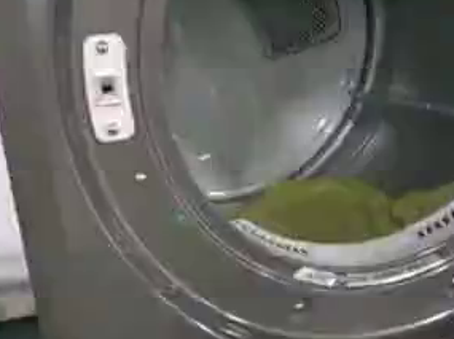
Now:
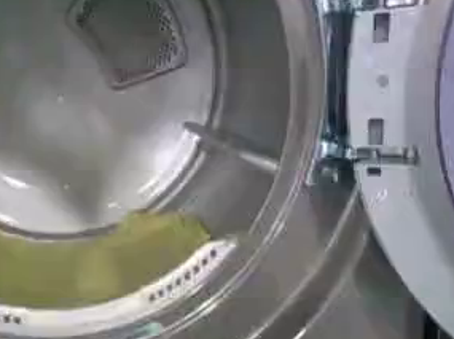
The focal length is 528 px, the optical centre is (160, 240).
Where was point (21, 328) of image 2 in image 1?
[310, 258]
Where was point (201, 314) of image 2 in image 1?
out of view
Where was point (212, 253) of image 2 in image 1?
out of view
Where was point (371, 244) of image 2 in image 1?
out of view
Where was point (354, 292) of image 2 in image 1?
out of view
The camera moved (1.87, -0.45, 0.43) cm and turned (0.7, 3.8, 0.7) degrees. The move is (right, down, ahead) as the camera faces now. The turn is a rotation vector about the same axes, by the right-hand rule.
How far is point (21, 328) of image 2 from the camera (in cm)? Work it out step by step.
Match in image 1: (310, 258)
Lens distortion: small
Without the rotation = (310, 258) rotated by (-0.7, -3.8, -0.7) degrees = (273, 263)
Parallax in x = 273 - 21 = 252 px
Pixels from centre = 273 - 160 = 113 px
Depth = (focal length * move right - pixels from centre * move ahead) / parallax = (528 * 1.87 - 113 * 0.43) / 252 = (987.36 - 48.59) / 252 = 938.77 / 252 = 3.7 cm
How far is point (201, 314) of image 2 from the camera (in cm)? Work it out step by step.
Match in image 1: out of view, so can't triangulate
Depth by eye ≈ 3.8 cm
